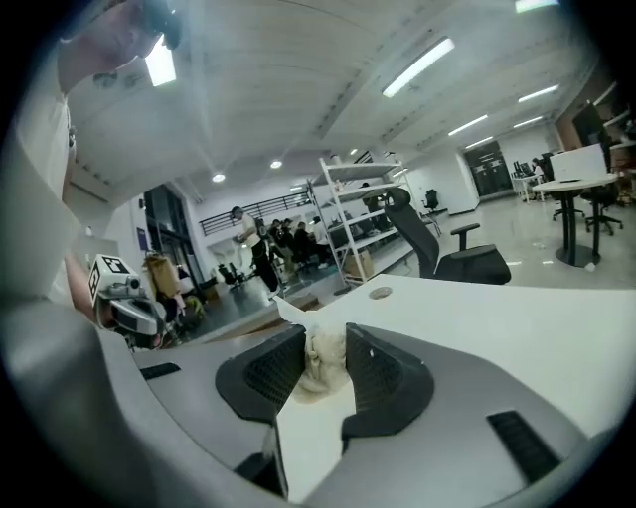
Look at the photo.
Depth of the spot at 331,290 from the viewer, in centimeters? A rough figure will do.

258 centimeters.

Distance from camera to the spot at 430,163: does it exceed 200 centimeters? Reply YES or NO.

YES.

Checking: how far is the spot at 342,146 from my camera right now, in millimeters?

3026 millimeters.

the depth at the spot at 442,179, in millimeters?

4531 millimeters.

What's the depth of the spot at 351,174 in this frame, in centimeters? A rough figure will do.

247 centimeters.

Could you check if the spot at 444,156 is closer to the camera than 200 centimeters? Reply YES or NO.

NO.

